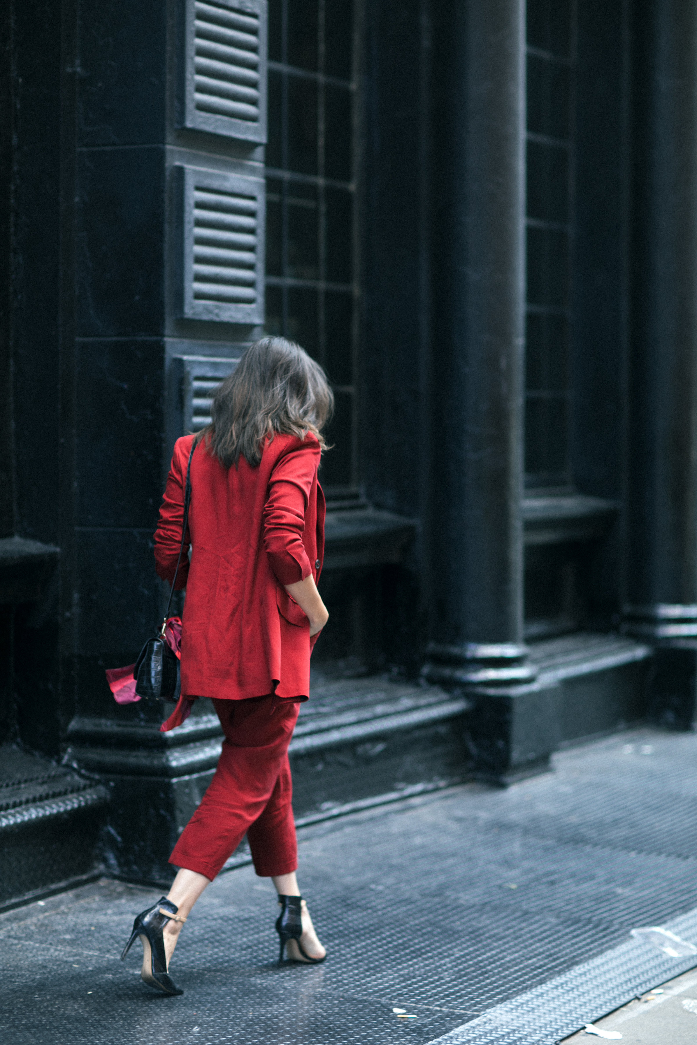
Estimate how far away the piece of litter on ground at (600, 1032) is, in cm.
389.6
